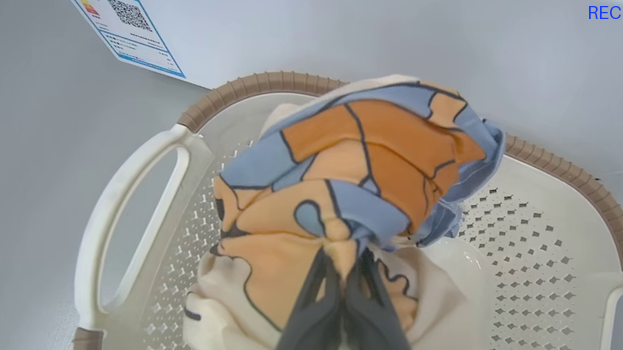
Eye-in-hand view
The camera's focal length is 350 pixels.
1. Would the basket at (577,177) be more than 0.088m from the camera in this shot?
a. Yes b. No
a
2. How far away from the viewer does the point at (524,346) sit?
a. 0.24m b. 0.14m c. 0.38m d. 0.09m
a
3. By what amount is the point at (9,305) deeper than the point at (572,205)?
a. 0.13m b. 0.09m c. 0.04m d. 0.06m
b
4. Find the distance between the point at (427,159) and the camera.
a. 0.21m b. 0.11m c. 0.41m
b
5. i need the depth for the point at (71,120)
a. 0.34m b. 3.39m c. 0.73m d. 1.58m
a
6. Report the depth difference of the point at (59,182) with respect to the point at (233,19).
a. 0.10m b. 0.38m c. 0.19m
a
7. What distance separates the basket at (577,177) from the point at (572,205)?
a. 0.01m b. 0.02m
b
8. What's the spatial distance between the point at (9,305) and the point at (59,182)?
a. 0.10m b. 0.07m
a
